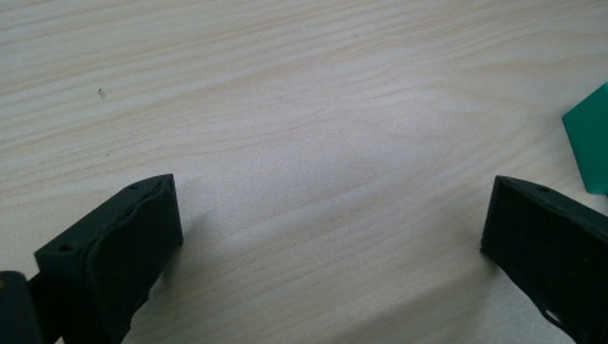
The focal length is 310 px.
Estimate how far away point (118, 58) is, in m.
0.131
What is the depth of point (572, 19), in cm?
14.0
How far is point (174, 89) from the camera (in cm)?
12.3
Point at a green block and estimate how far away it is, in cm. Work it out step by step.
Location: (585, 118)
Edge pixels: (585, 99), (585, 187)
Span in the image = 187 - 99 = 88 px
Real span: about 3.0 cm
Depth = focal length * real span / span in the image = 310 * 3.0 / 88 = 10.6 cm
